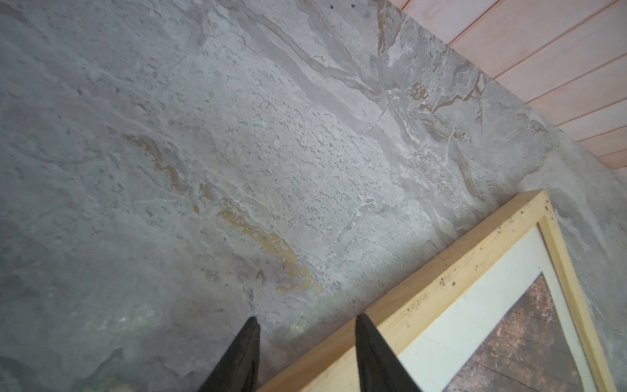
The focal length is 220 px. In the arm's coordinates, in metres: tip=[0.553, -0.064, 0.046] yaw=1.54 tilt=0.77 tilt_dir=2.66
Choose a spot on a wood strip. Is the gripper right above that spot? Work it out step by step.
Wood strip: pixel (458, 268)
Where the gripper would land: (283, 313)
Gap right in the picture ≈ 0.119 m
Gap up in the picture ≈ 0.020 m
Picture right, in the arm's axes = (cos(yaw), sin(yaw)) = (cos(1.54), sin(1.54)) = (0.031, 1.000)
Picture up, in the arm's axes = (-sin(yaw), cos(yaw)) = (-1.000, 0.031)
Move = gap right × picture right + gap up × picture up = 0.119 × (0.031, 1.000) + 0.020 × (-1.000, 0.031) = (-0.016, 0.120) m
New position = tip + move = (0.553, -0.064) + (-0.016, 0.120) = (0.537, 0.056) m
Distance to move = √((-0.016)² + 0.120²) = 0.121 m
Lined up (within 0.02 m)? 0.121 ≥ 0.02, so no
